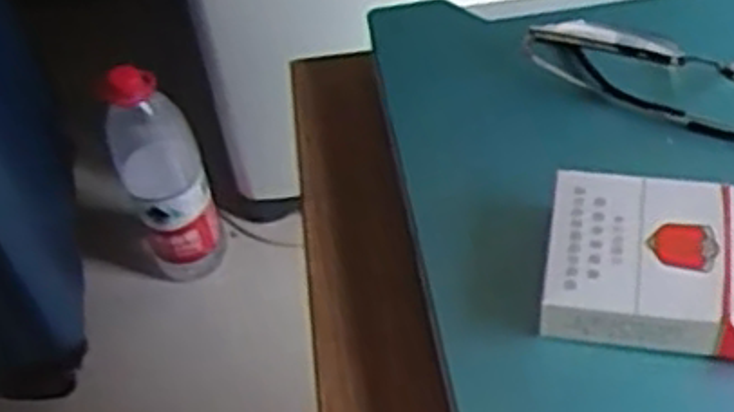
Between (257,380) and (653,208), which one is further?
(257,380)

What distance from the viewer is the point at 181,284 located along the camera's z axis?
53.30 inches

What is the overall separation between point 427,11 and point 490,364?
0.18m

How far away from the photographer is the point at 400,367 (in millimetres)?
410

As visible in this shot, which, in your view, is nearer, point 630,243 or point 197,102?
point 630,243

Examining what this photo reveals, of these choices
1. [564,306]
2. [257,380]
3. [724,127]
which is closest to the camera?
[564,306]

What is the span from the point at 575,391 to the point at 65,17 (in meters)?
1.49

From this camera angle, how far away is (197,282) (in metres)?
1.35

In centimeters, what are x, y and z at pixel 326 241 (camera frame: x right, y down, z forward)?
(-1.7, 1.4, 44.6)

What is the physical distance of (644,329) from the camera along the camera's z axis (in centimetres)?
35.9

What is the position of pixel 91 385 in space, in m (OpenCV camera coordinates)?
(-0.319, 0.208, 1.282)

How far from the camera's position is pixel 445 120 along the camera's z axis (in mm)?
467

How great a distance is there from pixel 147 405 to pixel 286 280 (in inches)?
8.66

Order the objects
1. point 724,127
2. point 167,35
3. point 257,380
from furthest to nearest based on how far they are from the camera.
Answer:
point 167,35, point 257,380, point 724,127

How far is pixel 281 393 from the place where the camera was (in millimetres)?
1228

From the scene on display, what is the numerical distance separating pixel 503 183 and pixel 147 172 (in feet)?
2.82

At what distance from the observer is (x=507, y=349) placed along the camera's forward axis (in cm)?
37.9

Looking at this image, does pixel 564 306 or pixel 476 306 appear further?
pixel 476 306

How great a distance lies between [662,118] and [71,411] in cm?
99.9

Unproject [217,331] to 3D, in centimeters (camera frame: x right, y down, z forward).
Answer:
(-17.7, 15.0, 130.7)

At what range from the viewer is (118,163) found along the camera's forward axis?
4.149 ft

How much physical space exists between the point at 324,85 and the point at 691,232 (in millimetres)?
205

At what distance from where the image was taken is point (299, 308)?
1.31m
